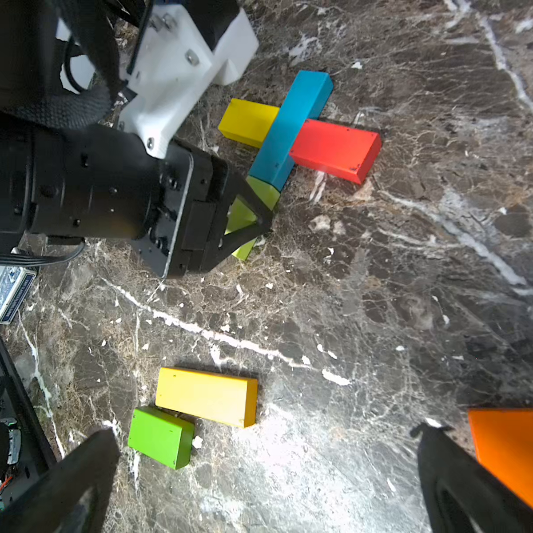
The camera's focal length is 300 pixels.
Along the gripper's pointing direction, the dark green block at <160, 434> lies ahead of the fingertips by 9.9cm.
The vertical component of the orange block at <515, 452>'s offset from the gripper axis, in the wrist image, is 3.9cm down.
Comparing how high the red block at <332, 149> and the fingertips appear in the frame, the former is higher.
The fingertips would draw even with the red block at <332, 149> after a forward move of 16.7cm.
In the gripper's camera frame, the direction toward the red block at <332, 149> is up.
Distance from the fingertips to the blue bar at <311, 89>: 23.6cm.
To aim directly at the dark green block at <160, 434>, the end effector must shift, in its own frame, down.
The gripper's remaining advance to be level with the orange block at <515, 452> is 2.5cm.
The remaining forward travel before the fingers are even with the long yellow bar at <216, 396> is 9.7cm.
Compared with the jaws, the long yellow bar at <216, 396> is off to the left.
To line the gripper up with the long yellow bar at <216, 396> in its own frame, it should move 3.4cm left and 8.7cm down.
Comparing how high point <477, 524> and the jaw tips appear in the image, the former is lower.
